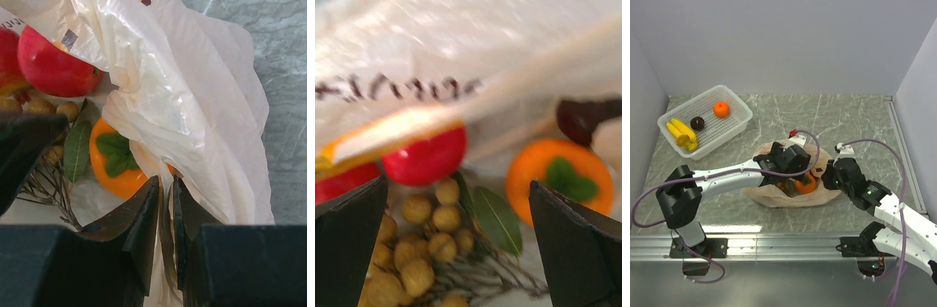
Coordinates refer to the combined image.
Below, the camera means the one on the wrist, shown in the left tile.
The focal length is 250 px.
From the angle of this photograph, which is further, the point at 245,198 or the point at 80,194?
the point at 80,194

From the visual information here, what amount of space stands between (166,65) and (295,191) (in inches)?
6.97

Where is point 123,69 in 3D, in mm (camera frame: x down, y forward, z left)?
(-44, 133, 15)

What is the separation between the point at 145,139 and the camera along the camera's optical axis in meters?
0.142

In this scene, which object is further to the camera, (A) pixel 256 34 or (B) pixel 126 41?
(A) pixel 256 34

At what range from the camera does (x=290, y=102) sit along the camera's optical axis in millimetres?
222

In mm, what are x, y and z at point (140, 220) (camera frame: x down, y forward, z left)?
(23, 87, 4)

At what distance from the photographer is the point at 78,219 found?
299 millimetres

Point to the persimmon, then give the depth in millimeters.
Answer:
[118,166], 217 millimeters

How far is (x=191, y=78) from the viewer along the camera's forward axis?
0.140 metres

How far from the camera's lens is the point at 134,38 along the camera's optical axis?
12.1 centimetres

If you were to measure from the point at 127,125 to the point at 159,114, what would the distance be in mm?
28

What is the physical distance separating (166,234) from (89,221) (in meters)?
0.187

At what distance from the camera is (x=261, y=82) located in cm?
23.2

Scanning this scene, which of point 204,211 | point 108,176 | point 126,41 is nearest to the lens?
point 204,211

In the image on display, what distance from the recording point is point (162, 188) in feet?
0.462

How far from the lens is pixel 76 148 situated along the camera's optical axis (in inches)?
10.08

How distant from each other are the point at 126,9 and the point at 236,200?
11.1cm
